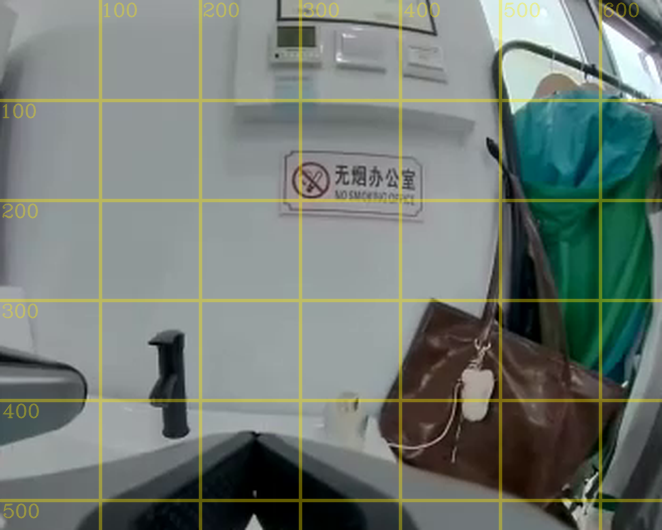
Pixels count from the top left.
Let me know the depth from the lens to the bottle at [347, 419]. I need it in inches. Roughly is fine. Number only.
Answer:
15
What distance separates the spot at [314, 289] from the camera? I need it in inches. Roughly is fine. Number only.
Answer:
19
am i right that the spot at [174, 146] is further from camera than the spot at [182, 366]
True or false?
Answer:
true
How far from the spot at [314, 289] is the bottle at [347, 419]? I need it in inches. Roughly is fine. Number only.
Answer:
9
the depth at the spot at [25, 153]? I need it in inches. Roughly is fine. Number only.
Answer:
15
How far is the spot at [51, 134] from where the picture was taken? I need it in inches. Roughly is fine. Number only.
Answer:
16
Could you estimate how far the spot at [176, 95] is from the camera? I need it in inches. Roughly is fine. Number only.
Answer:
17
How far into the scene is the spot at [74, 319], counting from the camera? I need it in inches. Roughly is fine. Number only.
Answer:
16
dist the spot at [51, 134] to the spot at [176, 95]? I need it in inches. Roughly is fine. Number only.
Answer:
12
